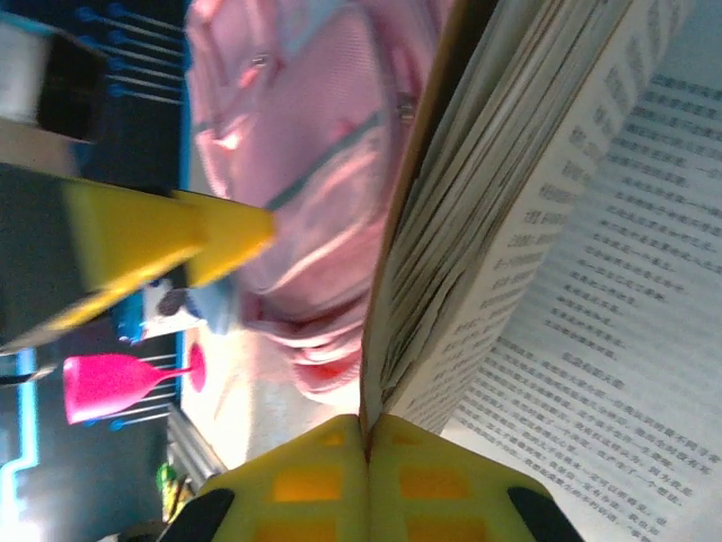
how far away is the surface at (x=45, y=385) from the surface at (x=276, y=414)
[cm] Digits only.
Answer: 43.6
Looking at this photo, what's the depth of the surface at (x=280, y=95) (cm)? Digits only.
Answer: 33.6
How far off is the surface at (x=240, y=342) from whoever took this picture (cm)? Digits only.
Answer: 54.8
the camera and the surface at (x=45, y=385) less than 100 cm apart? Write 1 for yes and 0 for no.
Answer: 1
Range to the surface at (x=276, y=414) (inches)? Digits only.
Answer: 18.9
